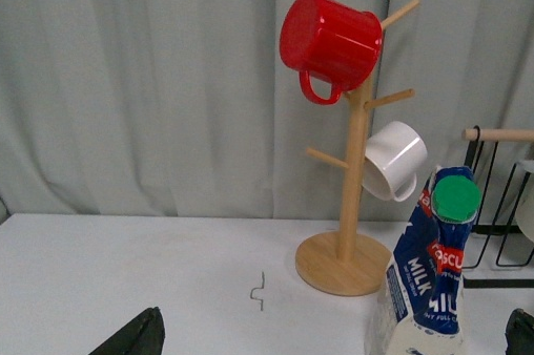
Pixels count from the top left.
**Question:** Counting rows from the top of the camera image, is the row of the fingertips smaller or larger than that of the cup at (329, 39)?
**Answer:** larger

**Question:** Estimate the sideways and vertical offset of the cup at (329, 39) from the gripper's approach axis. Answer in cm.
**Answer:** right: 2.5 centimetres and up: 2.9 centimetres

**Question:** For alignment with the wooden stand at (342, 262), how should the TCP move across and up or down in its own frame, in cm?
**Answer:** right: 5.8 centimetres and down: 23.5 centimetres

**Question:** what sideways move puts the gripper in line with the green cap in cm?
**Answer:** right: 10.1 centimetres

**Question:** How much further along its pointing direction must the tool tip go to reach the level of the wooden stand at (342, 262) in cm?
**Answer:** roughly 35.5 centimetres

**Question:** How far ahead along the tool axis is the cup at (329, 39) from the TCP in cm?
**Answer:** roughly 30.3 centimetres

